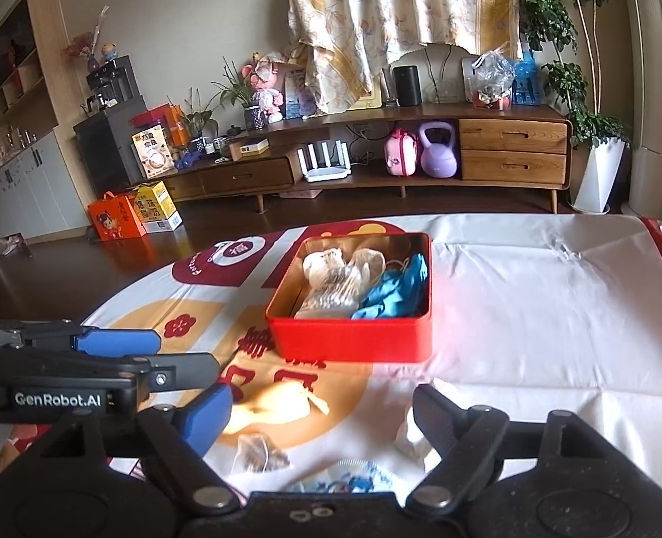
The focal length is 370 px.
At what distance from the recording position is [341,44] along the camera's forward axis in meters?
1.599

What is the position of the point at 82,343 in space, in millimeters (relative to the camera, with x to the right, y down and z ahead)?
(-151, 42, 187)

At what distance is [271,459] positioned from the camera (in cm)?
29.6

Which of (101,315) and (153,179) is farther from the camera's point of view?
(153,179)

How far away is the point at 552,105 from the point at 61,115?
10.613ft

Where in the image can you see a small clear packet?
(257, 453)

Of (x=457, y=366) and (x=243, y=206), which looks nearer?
(x=457, y=366)

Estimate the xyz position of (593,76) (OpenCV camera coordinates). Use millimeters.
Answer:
(1146, -880, 1164)

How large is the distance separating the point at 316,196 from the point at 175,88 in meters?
1.205

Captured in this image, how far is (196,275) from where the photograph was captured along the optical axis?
0.636 metres

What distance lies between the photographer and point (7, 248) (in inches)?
126.34

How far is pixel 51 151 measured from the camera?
7.390 ft

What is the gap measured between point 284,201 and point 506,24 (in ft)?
5.114

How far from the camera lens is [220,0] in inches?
65.52

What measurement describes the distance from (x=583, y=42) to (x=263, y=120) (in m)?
1.665

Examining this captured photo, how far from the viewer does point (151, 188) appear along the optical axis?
6.598 ft

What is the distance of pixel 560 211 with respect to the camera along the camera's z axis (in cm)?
152.6

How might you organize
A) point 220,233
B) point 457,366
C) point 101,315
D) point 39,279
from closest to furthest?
point 457,366, point 101,315, point 220,233, point 39,279
